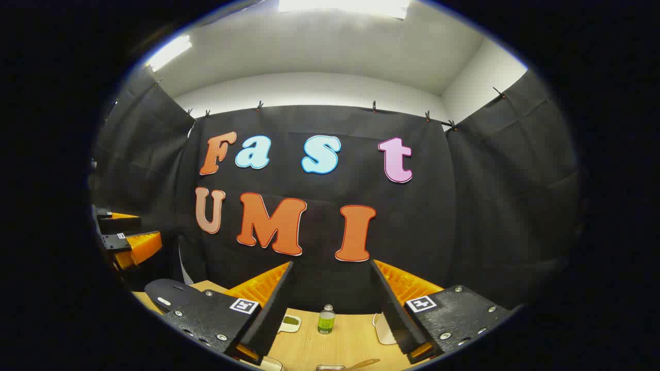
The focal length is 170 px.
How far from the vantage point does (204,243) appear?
2.338 feet

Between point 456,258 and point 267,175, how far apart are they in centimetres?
112.8

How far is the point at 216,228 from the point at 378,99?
9.017 feet

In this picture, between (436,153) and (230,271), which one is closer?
(230,271)

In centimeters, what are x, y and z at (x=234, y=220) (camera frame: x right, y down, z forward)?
(-49.6, 18.5, 74.0)

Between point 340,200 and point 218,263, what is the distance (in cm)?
79.4

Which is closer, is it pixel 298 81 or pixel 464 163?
pixel 464 163

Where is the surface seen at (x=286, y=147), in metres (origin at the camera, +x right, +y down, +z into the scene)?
(-0.243, -0.257, 0.855)

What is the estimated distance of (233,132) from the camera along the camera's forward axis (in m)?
0.901

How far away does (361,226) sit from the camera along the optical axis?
0.732 m

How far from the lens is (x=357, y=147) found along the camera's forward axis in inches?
34.22

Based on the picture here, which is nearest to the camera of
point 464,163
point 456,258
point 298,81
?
point 456,258

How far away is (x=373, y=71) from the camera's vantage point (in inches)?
86.04

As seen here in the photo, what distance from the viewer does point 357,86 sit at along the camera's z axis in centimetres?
225.5

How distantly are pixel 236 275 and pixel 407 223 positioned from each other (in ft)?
3.085

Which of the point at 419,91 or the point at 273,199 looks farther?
the point at 419,91

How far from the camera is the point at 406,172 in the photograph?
0.828m

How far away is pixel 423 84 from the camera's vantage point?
2.149 m

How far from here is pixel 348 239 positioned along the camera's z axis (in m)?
0.716

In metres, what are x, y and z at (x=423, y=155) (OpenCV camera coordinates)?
(0.556, -0.231, 0.869)

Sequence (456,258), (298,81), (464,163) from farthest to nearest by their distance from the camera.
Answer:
(298,81) → (464,163) → (456,258)

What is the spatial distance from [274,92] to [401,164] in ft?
7.692

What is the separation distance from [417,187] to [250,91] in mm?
2790
